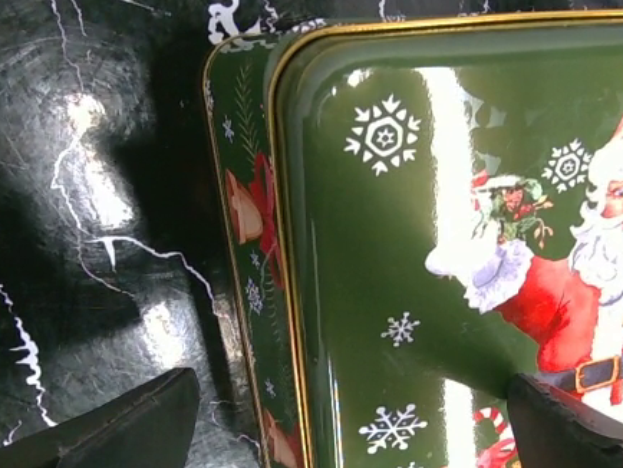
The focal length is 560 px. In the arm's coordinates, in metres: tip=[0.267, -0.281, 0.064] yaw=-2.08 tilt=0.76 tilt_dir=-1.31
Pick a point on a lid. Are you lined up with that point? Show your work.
Lid: at (544, 194)
Spot straight below the gripper: (352, 387)
Error right in the picture ≈ 0.033 m
Error up in the picture ≈ 0.053 m
Picture right, in the arm's axes = (cos(yaw), sin(yaw)) = (cos(-2.08), sin(-2.08)) = (-0.487, -0.873)
Picture up, in the arm's axes = (-sin(yaw), cos(yaw)) = (0.873, -0.487)
Move = error right × picture right + error up × picture up = 0.033 × (-0.487, -0.873) + 0.053 × (0.873, -0.487) = (0.030, -0.055) m
Goal = tip + move = (0.267, -0.281) + (0.030, -0.055) = (0.297, -0.336) m
Length of the move = √(0.030² + (-0.055)²) = 0.063 m
Lined up (within 0.02 m)? 0.063 ≥ 0.02, so no
